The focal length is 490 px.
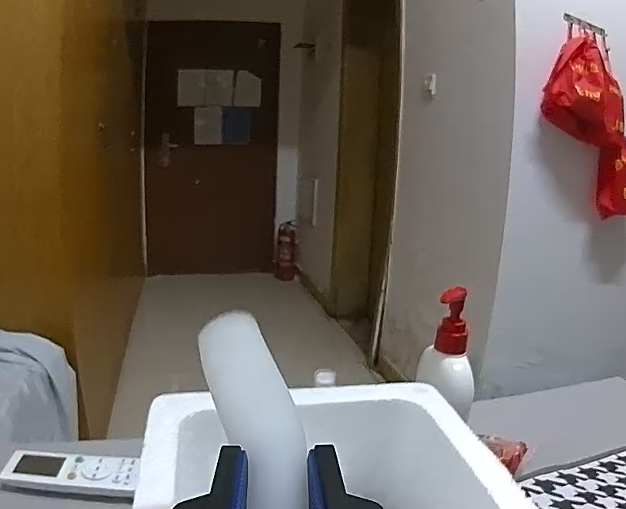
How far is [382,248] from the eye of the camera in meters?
2.452

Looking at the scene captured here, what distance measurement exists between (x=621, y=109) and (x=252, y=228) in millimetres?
3025

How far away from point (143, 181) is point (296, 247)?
4.342 feet

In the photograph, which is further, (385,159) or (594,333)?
(385,159)

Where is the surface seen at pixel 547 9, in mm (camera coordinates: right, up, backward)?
(753, 813, -1298)

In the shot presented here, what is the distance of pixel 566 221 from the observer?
1.471 metres

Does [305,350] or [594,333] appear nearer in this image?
[594,333]

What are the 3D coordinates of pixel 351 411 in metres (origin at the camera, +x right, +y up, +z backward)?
(0.023, -0.091, -0.275)

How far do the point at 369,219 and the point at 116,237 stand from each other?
146.9 centimetres

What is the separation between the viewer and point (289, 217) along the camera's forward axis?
3.988m

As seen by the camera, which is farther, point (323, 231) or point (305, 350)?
point (323, 231)

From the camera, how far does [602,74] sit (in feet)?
4.170

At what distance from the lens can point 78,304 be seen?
137.2cm

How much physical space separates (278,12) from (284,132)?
3.338ft

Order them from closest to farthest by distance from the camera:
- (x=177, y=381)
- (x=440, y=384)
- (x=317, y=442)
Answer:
1. (x=317, y=442)
2. (x=440, y=384)
3. (x=177, y=381)

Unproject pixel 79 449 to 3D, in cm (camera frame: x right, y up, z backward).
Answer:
(-24.0, -19.5, -43.0)

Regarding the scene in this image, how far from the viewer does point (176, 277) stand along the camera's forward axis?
12.442 feet

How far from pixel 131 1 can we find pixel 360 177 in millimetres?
1738

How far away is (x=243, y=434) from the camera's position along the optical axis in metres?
0.124

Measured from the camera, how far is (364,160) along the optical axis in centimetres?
286.2

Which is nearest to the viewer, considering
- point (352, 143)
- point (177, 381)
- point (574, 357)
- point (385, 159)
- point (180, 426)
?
point (180, 426)

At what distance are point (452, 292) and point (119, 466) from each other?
13.30 inches

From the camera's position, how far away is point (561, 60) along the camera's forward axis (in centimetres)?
130.0
